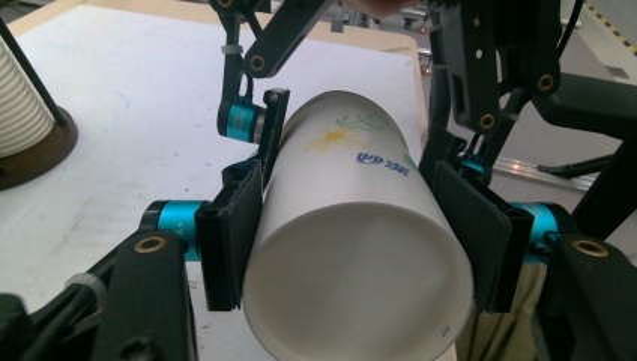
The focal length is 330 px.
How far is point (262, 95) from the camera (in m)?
0.367
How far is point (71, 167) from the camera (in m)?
0.272
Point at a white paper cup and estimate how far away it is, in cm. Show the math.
Pixel: (359, 286)
Opposite edges: (259, 226), (448, 226)
Span in the image = 448 - 259 = 189 px
Actual span ~ 4.3 cm
Distance = focal length * actual span / span in the image = 330 * 4.3 / 189 = 7.5 cm
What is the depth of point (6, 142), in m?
0.252
